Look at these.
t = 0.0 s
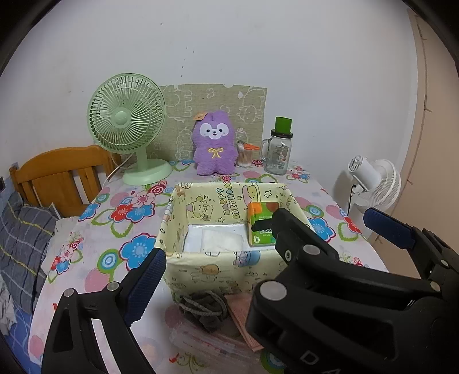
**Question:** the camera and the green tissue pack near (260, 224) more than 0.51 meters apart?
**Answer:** no

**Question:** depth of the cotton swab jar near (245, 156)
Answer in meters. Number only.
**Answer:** 0.585

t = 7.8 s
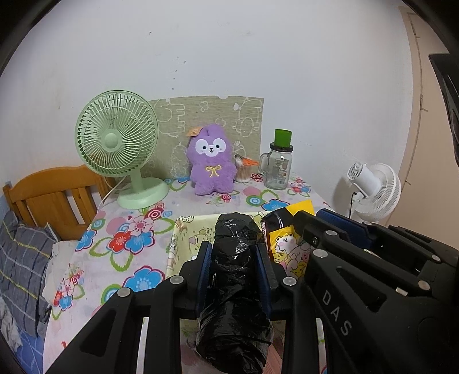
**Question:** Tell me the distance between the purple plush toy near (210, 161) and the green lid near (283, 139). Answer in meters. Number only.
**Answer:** 0.222

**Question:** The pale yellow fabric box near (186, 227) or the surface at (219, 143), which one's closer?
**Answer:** pale yellow fabric box near (186, 227)

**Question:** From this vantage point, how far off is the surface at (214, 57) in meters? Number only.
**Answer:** 0.423

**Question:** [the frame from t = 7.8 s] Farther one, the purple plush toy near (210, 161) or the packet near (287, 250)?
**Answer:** purple plush toy

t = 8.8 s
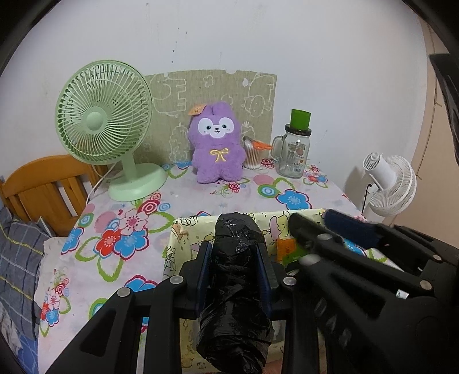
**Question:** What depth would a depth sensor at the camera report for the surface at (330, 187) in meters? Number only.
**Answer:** 0.448

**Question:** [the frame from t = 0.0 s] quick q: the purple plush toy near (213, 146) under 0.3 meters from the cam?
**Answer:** no

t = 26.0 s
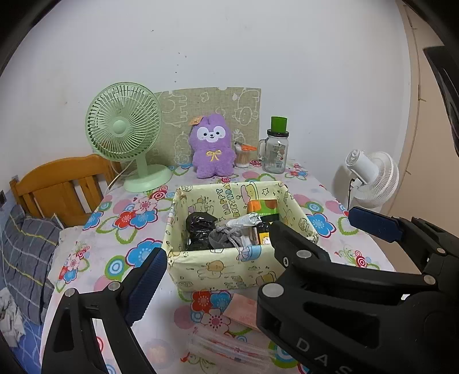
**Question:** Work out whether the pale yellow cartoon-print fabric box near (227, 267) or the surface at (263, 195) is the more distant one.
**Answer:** surface at (263, 195)

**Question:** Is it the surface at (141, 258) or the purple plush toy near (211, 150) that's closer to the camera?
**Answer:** surface at (141, 258)

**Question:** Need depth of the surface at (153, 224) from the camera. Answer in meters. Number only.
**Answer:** 0.368

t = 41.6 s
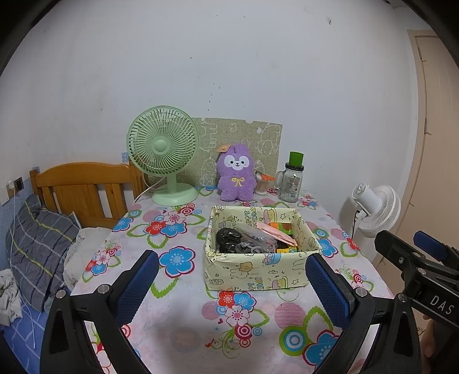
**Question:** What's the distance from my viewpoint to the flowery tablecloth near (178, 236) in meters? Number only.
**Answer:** 0.432

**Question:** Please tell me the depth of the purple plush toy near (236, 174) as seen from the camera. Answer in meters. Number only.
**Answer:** 0.615

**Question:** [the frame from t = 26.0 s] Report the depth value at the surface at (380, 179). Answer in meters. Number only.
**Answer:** 0.557

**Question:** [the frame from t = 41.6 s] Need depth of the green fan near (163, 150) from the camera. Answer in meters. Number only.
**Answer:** 0.449

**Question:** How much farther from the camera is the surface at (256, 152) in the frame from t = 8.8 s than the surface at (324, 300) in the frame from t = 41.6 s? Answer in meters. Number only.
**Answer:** 0.400

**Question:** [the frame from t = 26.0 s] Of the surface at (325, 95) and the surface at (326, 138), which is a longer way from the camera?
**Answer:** surface at (326, 138)

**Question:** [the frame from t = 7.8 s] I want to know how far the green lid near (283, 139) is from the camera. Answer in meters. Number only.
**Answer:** 0.479

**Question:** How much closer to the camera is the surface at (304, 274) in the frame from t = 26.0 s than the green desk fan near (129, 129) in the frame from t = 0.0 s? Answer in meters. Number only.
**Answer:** 0.284

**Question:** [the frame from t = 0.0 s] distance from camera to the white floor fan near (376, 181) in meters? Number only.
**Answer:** 0.580

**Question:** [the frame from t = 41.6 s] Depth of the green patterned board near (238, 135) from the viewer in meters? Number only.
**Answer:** 0.672

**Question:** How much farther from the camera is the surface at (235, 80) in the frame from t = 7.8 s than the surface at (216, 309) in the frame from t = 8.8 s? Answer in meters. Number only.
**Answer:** 0.400

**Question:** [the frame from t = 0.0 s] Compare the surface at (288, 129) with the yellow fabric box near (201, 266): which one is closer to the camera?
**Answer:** yellow fabric box near (201, 266)

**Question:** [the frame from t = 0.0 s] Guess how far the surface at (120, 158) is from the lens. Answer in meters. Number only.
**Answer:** 0.579

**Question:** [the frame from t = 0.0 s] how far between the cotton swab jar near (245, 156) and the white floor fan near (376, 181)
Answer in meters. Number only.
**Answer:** 0.596

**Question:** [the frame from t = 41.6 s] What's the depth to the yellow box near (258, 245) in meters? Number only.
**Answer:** 0.307

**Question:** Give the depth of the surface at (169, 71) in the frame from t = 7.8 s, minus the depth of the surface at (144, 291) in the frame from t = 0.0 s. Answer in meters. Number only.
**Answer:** 0.347

